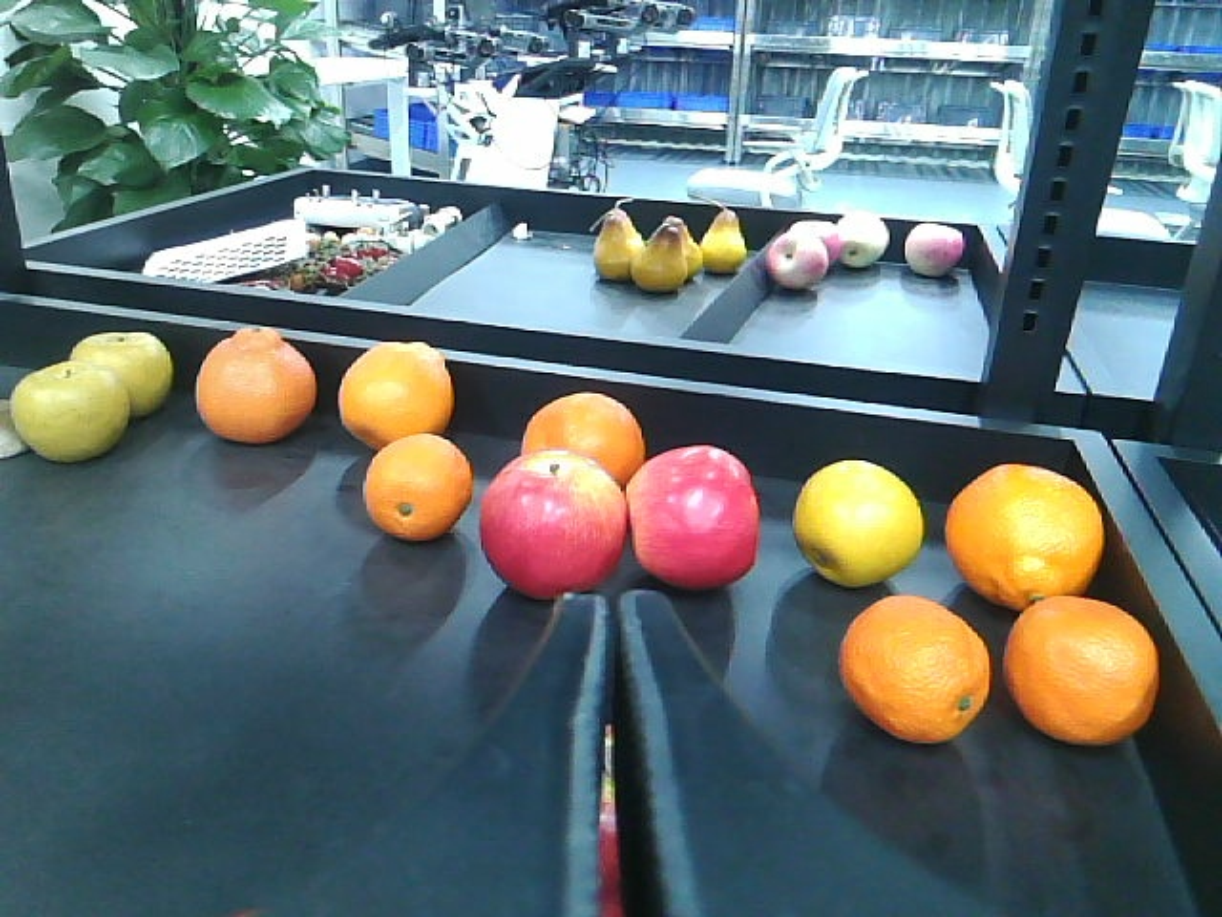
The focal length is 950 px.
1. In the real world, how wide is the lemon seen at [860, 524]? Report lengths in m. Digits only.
0.081
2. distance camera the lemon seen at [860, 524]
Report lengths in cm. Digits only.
60.7
